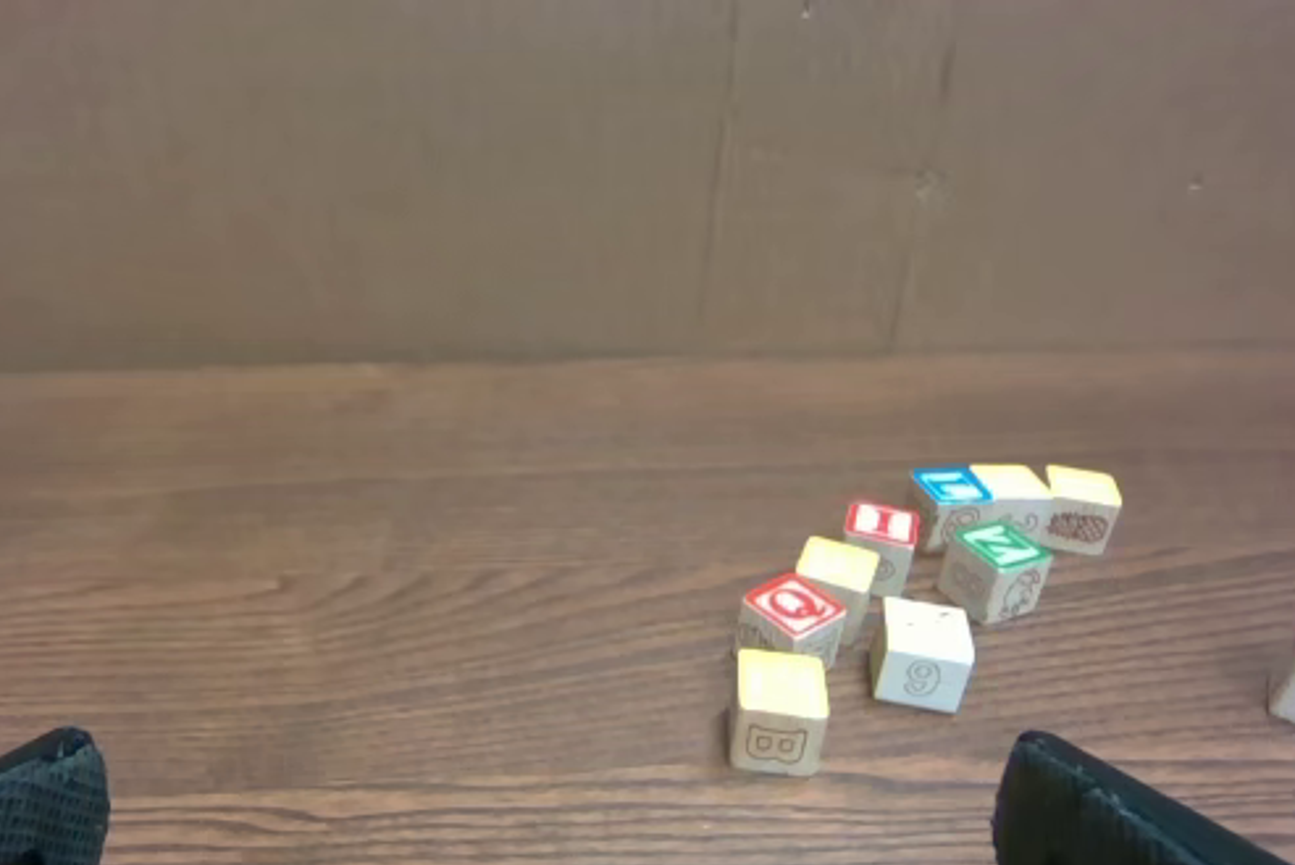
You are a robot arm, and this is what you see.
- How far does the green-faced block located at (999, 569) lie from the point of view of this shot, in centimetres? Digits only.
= 35.5
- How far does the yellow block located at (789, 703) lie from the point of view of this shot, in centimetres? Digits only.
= 29.0
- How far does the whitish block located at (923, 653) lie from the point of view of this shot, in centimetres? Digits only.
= 31.3
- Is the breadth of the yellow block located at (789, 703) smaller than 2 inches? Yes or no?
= yes
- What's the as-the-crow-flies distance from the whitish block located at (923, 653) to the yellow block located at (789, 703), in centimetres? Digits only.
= 6.2
